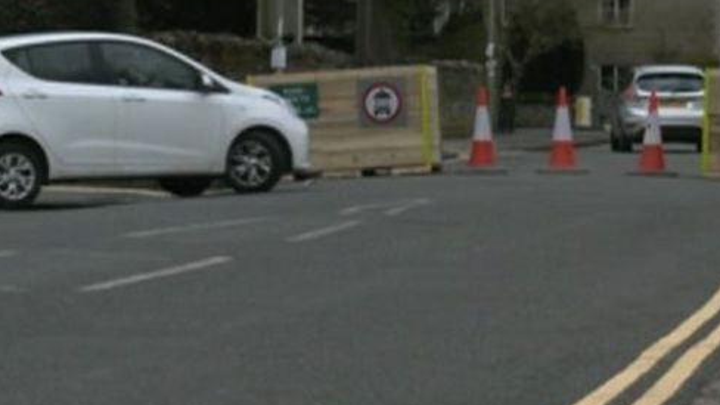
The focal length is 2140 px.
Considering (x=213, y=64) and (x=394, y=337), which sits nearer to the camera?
(x=394, y=337)

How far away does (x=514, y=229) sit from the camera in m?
17.9

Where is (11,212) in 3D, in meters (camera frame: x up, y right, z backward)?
(-0.09, -3.25, -19.79)

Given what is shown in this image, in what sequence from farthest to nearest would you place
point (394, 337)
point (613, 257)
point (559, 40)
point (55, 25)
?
point (559, 40), point (55, 25), point (613, 257), point (394, 337)

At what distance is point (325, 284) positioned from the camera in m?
13.9

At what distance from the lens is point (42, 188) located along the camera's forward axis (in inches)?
845

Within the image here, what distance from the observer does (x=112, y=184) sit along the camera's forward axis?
24349 millimetres

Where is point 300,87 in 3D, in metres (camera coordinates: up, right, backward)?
(1.44, -0.75, -26.93)

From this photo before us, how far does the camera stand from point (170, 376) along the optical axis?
33.4 ft

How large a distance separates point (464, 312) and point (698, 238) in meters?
5.64

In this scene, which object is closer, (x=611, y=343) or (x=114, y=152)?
(x=611, y=343)

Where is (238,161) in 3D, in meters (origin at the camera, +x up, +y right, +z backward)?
(0.42, -1.25, -21.96)

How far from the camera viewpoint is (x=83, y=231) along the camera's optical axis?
1720 cm

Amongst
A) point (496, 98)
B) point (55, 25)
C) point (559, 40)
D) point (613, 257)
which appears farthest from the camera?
point (559, 40)

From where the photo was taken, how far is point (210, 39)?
38.3 metres

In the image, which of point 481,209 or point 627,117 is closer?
point 481,209

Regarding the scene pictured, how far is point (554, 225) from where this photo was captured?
1840 cm

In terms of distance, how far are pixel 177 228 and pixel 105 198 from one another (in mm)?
5287

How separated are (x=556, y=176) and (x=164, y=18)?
24507mm

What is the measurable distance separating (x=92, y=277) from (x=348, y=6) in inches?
1639

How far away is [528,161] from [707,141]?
28.5 feet

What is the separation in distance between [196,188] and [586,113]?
1503 inches

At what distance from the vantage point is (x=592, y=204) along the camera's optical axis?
2081cm
